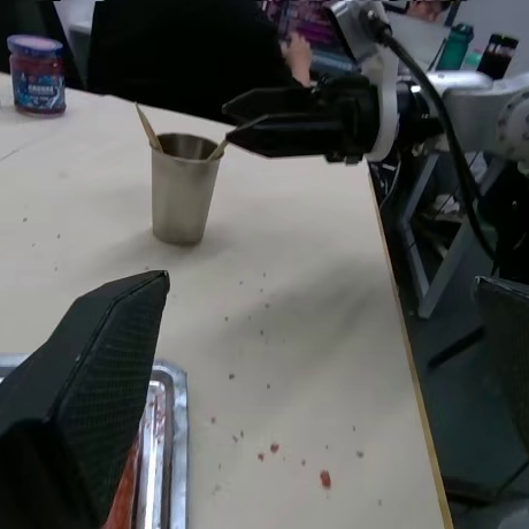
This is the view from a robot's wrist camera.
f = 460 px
[INFO] the cup @ (x=182, y=191) length estimate: 9.5 cm
[INFO] the cup @ (x=182, y=191) width, estimated: 4.9 cm
[INFO] the cup @ (x=182, y=191) range from camera: 36.9 cm
